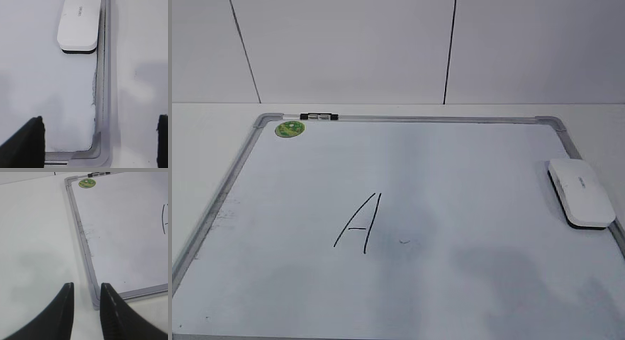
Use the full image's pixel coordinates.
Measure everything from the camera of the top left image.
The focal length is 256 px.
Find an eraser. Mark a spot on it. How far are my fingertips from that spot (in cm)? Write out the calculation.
Where the fingertips would meet: at (99, 132), depth ≈ 12.1 cm
Eraser: at (79, 21), depth ≈ 40.2 cm
Forward = object depth - fingertip depth = 40.2 - 12.1 = 28.1 cm
Right of the fingertips ≈ -3.4 cm
Down from the fingertips ≈ -11.4 cm
Distance = sqrt(forward^2 + right^2 + down^2) = sqrt(28.1^2 + (-3.4)^2 + (-11.4)^2) = 30.5 cm
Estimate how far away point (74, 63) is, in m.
0.39
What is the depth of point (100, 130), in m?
0.32
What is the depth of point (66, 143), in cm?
31.4
